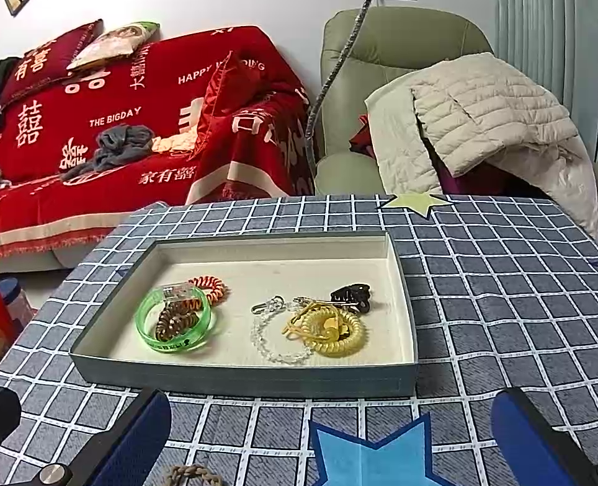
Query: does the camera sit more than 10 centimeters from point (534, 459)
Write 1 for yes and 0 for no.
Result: 0
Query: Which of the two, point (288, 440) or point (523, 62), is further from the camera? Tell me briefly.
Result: That's point (523, 62).
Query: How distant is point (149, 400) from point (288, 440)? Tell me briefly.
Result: Best guess: 17.8 centimeters.
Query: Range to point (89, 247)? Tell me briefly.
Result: Approximately 131.1 centimeters.
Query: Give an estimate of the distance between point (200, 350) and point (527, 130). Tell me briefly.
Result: About 77.3 centimeters apart.
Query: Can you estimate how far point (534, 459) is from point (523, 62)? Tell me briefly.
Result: Somewhere around 181.4 centimeters.
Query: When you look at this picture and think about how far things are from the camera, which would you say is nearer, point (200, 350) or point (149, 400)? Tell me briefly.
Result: The closer one is point (149, 400).
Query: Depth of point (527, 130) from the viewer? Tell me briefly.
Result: Somewhere near 69.8 centimeters.
